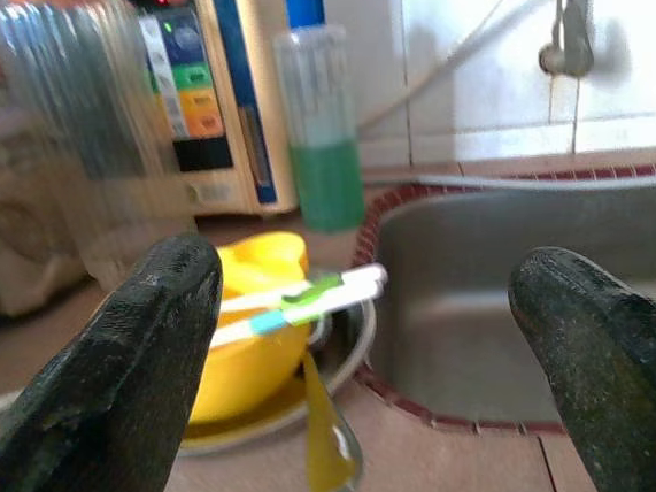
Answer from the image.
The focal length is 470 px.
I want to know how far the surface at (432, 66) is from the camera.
51.4 cm, roughly.
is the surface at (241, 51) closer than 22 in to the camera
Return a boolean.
True
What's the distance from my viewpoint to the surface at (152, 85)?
I'd estimate 39.3 cm.
